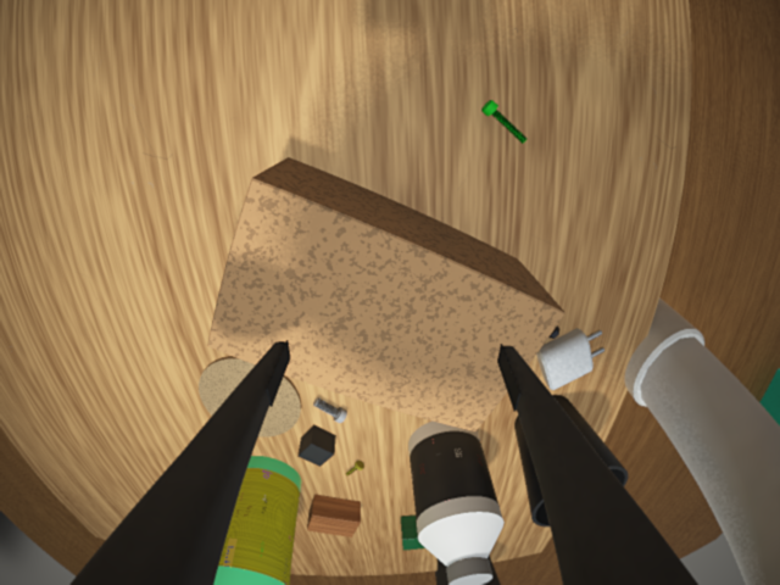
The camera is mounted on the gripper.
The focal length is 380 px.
Forward gap along the approach axis between gripper tips and the bottle @ (x=455, y=500), in inches?
=> 0.7 in
Forward gap along the approach axis between gripper tips and the charger, in inches?
=> 3.3 in
Forward gap along the approach axis between gripper tips and the bolt @ (x=502, y=120), in inches?
=> 3.7 in
